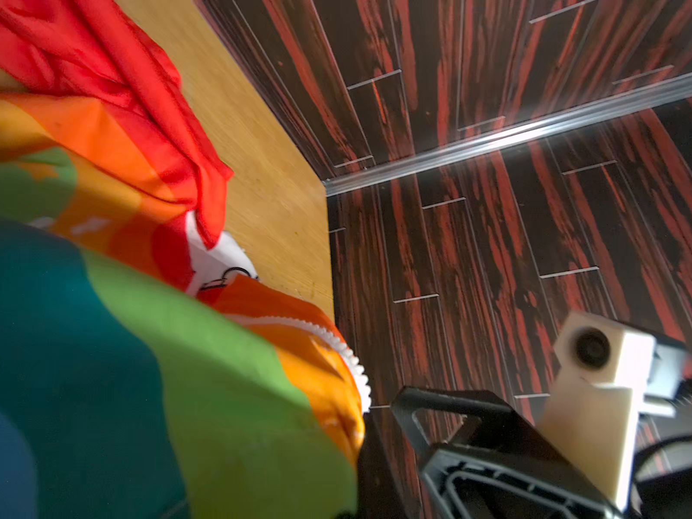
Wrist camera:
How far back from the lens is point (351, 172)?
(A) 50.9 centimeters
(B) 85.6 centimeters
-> (B)
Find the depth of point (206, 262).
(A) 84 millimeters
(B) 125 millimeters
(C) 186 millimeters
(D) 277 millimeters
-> (D)
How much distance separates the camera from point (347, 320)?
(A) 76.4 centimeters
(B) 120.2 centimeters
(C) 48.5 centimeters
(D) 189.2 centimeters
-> (A)
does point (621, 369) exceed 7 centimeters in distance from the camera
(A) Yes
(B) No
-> (A)
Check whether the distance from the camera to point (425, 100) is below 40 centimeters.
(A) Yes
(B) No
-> (B)
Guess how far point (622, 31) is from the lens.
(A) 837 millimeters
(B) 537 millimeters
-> (B)
